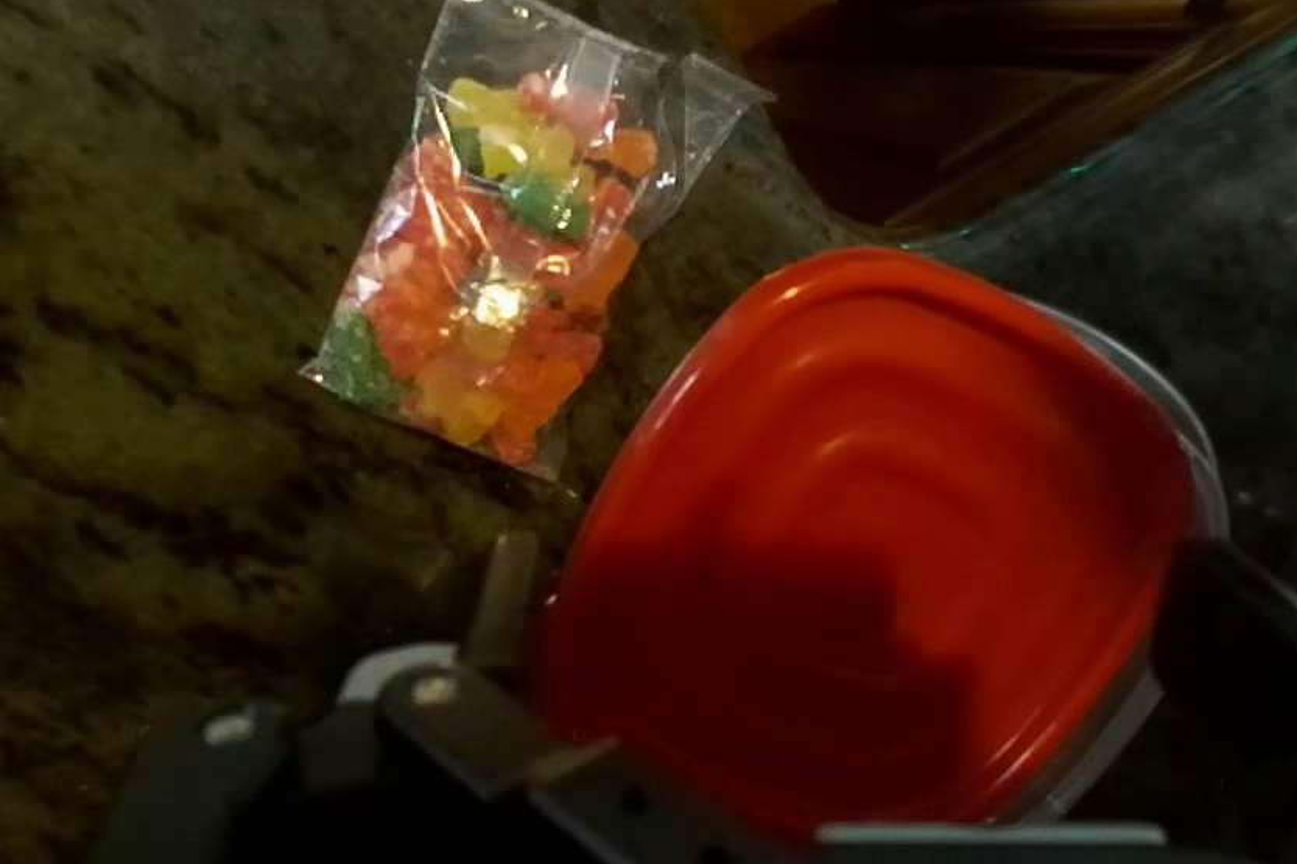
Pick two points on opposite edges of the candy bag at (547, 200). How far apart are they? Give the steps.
True size ≈ 12.6 cm
Opposite edges: (455, 443), (610, 36)
Size in pixels = √((610 − 455)² + (443 − 36)²) = 436 px
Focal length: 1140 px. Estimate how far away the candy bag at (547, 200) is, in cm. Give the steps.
Depth = focal length × true size ÷ size in pixels = 1140 × 12.6 ÷ 436 = 32.9 cm
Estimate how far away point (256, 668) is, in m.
0.39
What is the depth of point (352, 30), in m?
0.32
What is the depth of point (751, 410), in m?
0.28
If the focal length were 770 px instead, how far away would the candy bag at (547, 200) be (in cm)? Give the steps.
Depth = focal length × true size ÷ size in pixels = 770 × 12.6 ÷ 436 = 22.3 cm
